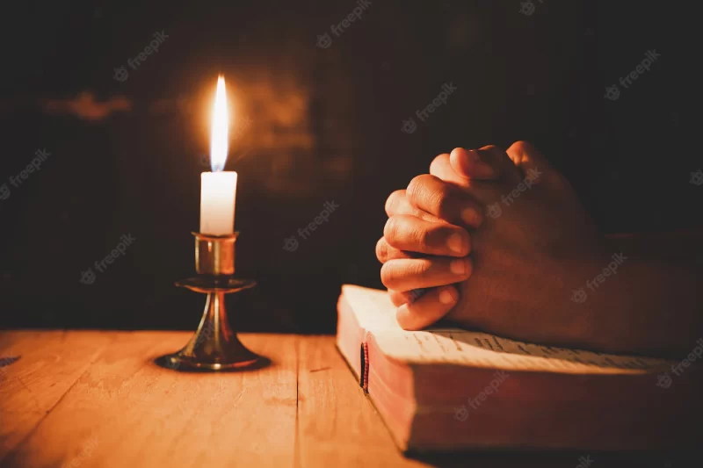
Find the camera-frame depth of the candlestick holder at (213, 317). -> About 539 mm.
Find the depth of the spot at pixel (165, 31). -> About 640 mm.
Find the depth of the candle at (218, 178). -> About 526 mm.
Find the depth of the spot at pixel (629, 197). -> About 679 mm.
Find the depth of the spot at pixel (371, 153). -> About 659 mm.
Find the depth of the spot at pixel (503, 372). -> About 411 mm.
